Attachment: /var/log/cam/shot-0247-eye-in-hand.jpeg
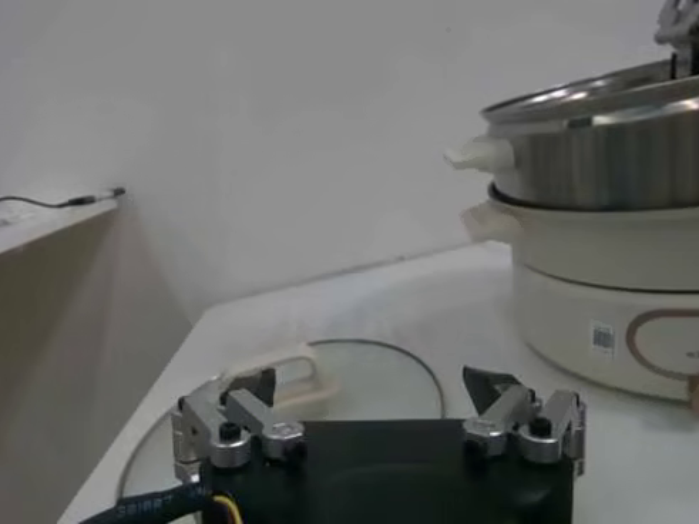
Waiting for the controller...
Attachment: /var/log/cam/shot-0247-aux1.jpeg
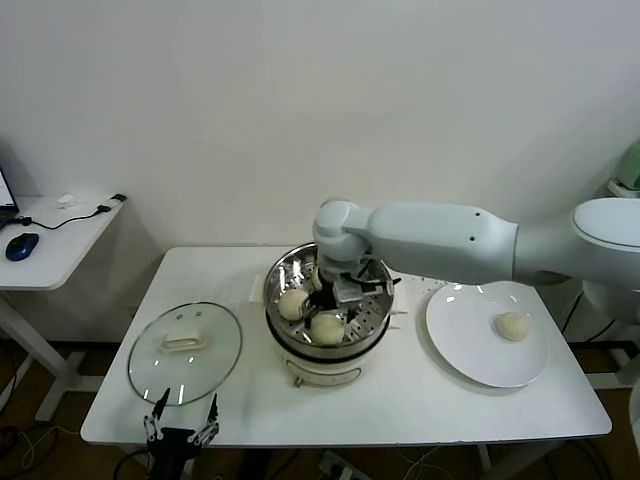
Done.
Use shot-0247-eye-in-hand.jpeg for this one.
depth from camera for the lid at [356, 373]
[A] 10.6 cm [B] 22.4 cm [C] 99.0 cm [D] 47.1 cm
[D]
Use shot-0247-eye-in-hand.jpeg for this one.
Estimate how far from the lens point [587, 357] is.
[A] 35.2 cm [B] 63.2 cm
[A]
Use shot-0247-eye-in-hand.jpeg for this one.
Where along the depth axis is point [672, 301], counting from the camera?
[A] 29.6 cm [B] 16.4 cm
[A]
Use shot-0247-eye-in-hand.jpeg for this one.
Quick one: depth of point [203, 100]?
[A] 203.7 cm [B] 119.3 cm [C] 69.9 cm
[C]
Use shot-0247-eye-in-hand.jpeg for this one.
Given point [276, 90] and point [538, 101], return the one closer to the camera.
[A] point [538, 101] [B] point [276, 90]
[A]
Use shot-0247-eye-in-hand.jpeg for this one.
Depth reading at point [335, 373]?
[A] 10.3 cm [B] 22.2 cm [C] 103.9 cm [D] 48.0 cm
[D]
